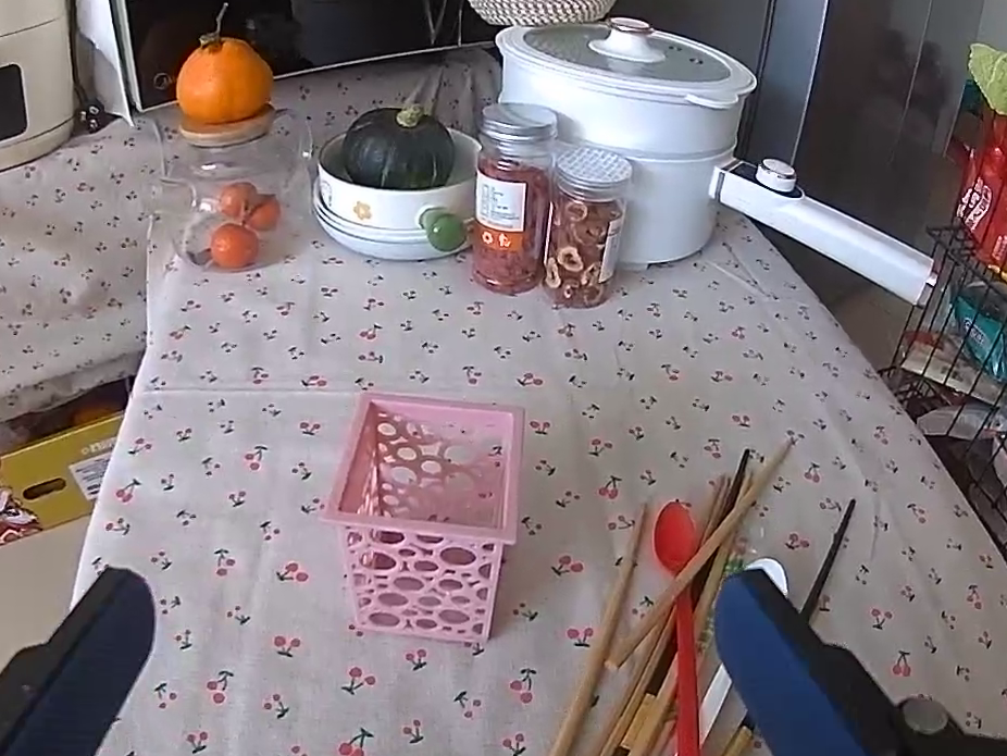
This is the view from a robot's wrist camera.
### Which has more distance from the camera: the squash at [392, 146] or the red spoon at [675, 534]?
squash

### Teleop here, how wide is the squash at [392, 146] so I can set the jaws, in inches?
3.8

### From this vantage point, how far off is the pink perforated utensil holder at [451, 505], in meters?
0.348

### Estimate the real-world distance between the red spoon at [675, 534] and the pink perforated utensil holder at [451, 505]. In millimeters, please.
131

